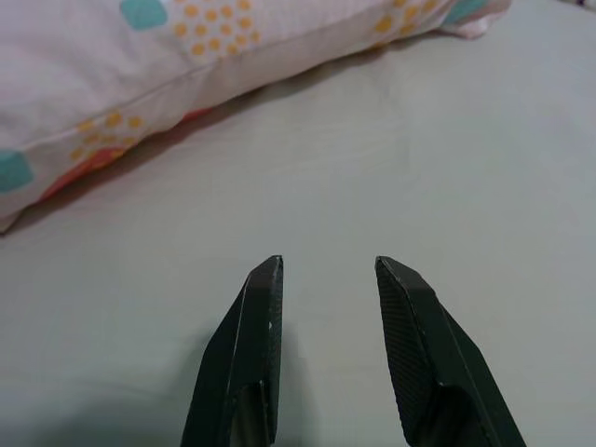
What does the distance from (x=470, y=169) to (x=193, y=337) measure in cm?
21.4

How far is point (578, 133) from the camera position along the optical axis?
30.7 centimetres

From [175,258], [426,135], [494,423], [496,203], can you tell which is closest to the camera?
[494,423]

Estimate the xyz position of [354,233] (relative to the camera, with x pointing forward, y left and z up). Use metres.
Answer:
(0.231, -0.035, -0.009)

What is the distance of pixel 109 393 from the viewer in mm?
177

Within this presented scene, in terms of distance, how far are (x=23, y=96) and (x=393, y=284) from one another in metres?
0.20

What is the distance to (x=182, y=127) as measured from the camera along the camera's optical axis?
29.0cm

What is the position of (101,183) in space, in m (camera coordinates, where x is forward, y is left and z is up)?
(0.249, 0.128, 0.022)

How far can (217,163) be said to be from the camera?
0.27 m

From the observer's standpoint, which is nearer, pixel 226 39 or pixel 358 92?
pixel 226 39

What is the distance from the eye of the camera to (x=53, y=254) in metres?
0.22

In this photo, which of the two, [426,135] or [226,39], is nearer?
[226,39]

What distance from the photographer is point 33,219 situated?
231 millimetres

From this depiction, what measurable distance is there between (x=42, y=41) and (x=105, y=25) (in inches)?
1.29

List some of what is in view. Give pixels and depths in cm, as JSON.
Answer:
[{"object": "sheet", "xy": [391, 167], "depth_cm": 26.9}]

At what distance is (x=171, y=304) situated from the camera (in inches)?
7.87

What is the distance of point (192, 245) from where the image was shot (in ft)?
0.73

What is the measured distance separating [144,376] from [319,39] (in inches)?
10.11
